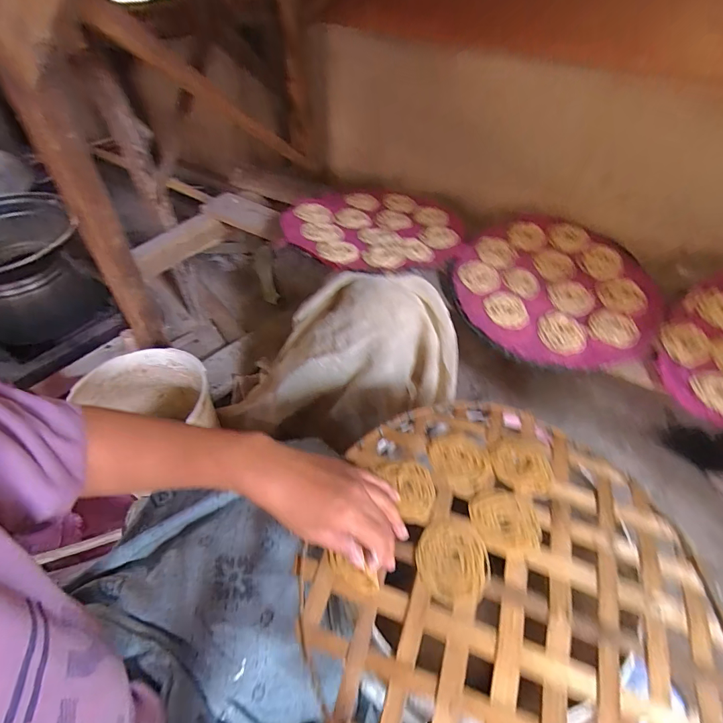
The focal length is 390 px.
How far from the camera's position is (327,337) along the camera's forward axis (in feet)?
2.230

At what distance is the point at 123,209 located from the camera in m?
0.928

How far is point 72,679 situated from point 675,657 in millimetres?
463

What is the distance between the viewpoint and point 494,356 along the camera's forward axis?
3.614 ft

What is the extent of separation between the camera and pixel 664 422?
0.969 m

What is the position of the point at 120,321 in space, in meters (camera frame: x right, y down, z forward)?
(-0.576, -0.095, 0.939)

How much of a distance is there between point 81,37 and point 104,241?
30.3cm

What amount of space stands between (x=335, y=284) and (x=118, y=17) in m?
0.470

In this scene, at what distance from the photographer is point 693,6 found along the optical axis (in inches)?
25.33

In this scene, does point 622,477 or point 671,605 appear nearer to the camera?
point 671,605

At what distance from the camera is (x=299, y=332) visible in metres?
0.787

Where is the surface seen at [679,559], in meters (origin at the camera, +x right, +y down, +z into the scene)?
(0.325, 0.203, 0.402)

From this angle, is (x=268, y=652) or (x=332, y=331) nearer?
(x=268, y=652)

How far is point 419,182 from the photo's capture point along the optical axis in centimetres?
143.4

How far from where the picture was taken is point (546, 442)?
1.573ft

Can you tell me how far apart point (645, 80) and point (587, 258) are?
14.67 inches

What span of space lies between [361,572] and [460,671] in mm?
111

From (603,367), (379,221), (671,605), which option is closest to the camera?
(671,605)

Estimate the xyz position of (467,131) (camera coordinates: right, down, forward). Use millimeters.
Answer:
(322, -701, 1198)

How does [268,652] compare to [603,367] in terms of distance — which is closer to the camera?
[268,652]

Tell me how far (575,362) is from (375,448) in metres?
0.380

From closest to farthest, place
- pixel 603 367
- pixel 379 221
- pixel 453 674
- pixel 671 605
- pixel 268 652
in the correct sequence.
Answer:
1. pixel 453 674
2. pixel 671 605
3. pixel 268 652
4. pixel 603 367
5. pixel 379 221

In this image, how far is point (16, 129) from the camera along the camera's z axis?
1.146 m
